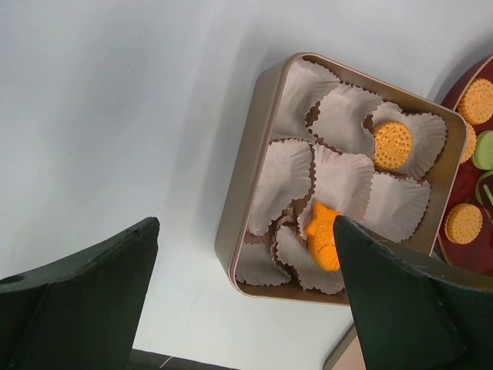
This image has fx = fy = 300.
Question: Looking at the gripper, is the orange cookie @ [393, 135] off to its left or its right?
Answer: To center on the orange cookie @ [393, 135], the arm must translate right.

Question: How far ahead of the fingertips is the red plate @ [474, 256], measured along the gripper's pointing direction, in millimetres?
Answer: For the fingertips to be even with the red plate @ [474, 256], the arm must advance 85 mm.

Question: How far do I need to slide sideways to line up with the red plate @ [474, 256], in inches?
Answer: The sideways correction needed to align the end effector with the red plate @ [474, 256] is 11.0 in to the right.

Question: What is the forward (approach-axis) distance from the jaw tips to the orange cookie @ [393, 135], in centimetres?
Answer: The forward offset of the orange cookie @ [393, 135] from the gripper's fingertips along the gripper's pointing direction is 14.1 cm.

